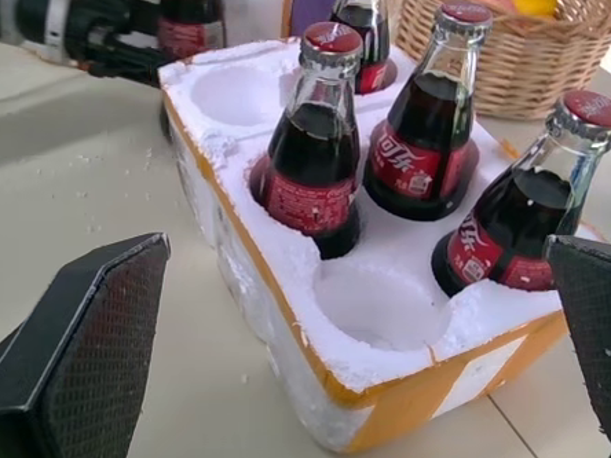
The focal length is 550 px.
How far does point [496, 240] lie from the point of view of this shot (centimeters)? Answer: 25.6 cm.
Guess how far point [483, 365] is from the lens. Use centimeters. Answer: 26.8 cm.
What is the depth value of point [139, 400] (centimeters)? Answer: 8.3 cm.
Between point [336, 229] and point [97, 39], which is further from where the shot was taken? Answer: Point [97, 39].
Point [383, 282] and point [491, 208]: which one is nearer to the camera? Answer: Point [491, 208].
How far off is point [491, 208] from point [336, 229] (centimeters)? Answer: 7.6 cm.
